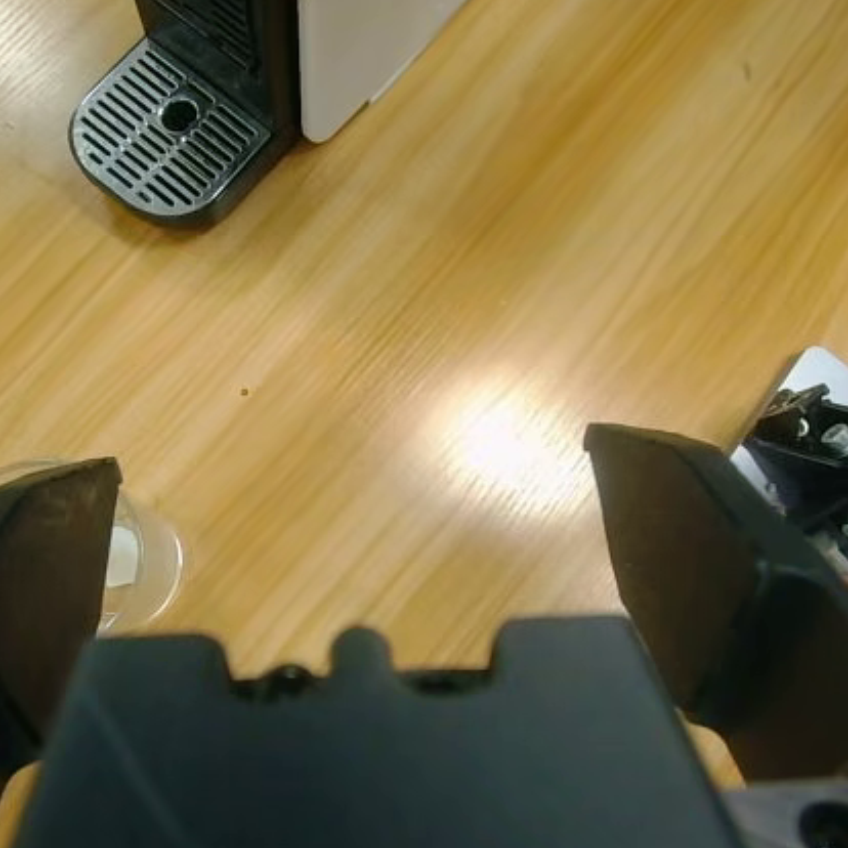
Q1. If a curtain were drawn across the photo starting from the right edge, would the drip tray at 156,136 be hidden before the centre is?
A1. no

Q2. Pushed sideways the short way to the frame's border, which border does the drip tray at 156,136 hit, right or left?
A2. left

